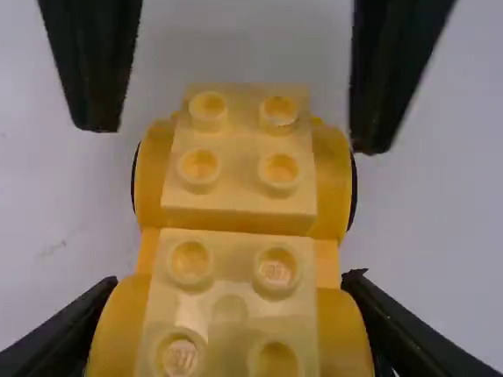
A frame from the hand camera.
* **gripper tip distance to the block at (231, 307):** 1.3 in.
